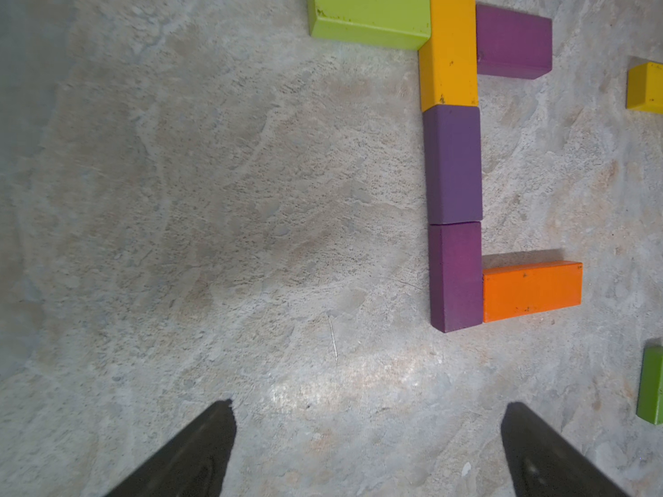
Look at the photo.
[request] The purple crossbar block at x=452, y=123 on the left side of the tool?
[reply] nope
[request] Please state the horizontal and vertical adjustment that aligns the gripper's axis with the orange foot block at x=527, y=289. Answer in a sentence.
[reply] In the end effector's frame, pointing the fingers straight at the orange foot block at x=527, y=289 calls for a shift of 0.099 meters right and 0.023 meters down.
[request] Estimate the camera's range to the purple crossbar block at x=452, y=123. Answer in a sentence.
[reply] The purple crossbar block at x=452, y=123 is at a depth of 0.160 meters.
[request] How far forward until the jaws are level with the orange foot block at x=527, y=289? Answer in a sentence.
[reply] Only counting the approach direction, the orange foot block at x=527, y=289 is forward of the fingertip plane by 0.095 meters.
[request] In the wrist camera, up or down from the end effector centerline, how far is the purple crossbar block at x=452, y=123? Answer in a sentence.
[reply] From the hand camera's perspective, the purple crossbar block at x=452, y=123 is offset from the gripper centerline by 0.069 meters up.
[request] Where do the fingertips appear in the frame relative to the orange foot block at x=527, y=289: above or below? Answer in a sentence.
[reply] The fingertips appear below the orange foot block at x=527, y=289 in the frame.
